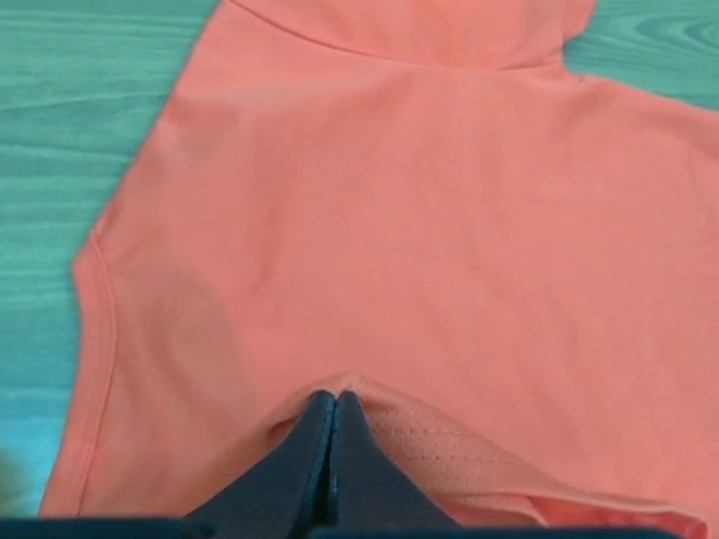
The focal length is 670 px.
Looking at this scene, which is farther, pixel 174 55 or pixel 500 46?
pixel 500 46

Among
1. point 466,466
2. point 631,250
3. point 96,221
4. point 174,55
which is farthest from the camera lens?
point 631,250

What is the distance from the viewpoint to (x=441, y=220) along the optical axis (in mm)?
323

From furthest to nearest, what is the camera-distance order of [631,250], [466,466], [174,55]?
[631,250]
[174,55]
[466,466]

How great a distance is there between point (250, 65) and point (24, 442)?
195 millimetres

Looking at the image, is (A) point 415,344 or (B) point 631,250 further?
(B) point 631,250

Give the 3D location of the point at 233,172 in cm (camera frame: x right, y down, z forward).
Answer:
(-5.6, -4.3, 30.4)

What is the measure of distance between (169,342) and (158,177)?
0.242 ft

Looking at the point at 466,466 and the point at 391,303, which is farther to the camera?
the point at 391,303

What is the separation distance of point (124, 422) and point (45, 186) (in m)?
0.10

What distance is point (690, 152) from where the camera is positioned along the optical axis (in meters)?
0.38

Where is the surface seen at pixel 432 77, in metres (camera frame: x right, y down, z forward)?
(0.038, -0.098, 0.350)

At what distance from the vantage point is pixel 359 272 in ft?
1.00

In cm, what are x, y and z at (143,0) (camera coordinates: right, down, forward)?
(-10.1, -12.6, 32.2)

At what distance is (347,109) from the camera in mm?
330

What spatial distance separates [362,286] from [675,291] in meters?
0.17

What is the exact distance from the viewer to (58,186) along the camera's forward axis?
28.2 cm

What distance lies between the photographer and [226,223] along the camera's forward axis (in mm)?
296

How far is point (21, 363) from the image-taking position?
10.06 inches

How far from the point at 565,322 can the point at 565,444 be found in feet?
0.19

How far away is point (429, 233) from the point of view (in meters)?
0.32

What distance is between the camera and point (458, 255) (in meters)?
0.32

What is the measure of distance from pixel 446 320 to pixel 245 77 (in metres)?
0.15
